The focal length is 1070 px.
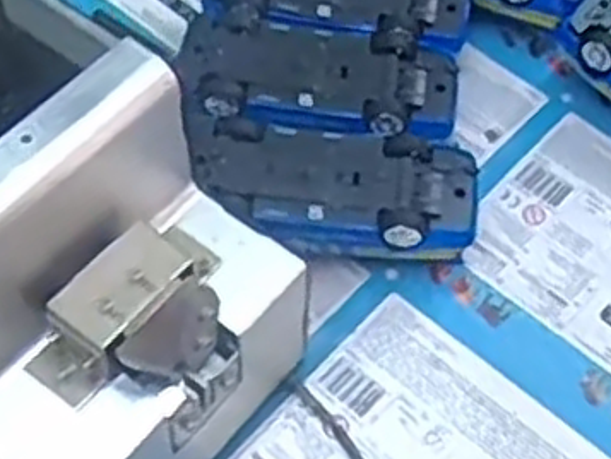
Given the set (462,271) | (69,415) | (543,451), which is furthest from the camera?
(462,271)

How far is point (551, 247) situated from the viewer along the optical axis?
1.610 ft

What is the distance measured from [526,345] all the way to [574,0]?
7.30 inches

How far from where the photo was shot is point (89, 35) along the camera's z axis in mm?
369

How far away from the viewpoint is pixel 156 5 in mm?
570

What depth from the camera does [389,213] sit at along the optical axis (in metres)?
0.453

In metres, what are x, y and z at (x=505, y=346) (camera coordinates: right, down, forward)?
(0.088, 0.051, 0.463)

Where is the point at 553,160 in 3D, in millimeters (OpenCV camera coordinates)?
(122, -34, 517)

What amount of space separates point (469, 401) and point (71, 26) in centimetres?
22.2

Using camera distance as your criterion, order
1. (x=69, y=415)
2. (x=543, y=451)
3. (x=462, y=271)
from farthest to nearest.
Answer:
(x=462, y=271) > (x=543, y=451) > (x=69, y=415)

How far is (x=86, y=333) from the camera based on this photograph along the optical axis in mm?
349

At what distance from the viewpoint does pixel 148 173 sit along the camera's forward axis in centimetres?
39.5

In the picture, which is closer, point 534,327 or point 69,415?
point 69,415

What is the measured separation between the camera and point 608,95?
52.1 centimetres

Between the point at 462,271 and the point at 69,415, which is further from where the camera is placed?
the point at 462,271

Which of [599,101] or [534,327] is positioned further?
[599,101]

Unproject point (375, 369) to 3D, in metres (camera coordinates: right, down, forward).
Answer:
(0.030, 0.059, 0.455)

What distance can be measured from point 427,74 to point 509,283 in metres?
0.105

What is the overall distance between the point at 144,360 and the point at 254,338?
0.309 feet

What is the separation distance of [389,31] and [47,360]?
236 mm

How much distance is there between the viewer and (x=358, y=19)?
511 millimetres

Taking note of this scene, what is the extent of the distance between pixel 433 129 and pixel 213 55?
0.108 meters

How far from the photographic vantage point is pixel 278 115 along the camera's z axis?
0.479m
